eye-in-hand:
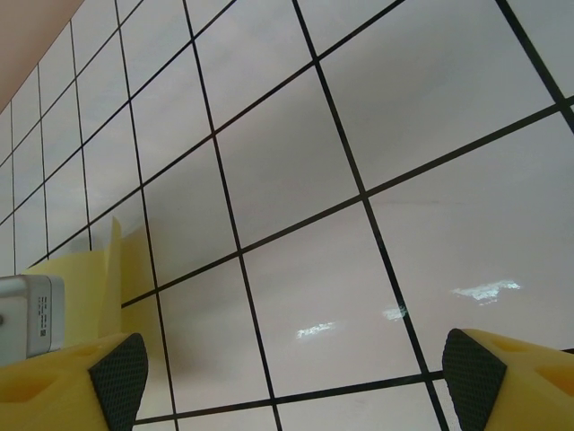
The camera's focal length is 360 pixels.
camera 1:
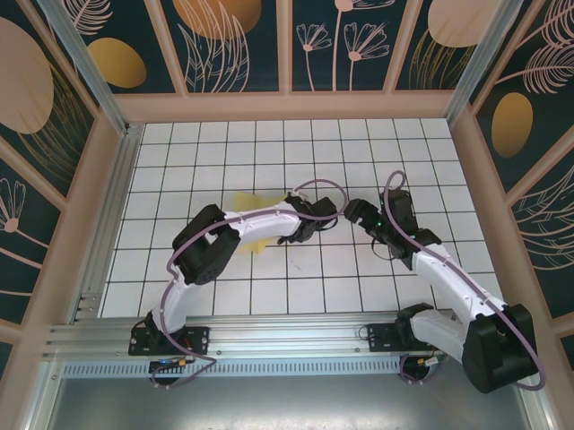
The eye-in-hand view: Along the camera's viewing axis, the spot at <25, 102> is 532 millimeters out.
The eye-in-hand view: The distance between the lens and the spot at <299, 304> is 222 millimeters.
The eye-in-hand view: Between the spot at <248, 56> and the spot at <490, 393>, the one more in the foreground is the spot at <490, 393>.
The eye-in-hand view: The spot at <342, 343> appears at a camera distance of 203 millimeters.
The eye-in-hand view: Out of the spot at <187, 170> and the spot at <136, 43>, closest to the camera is the spot at <187, 170>.
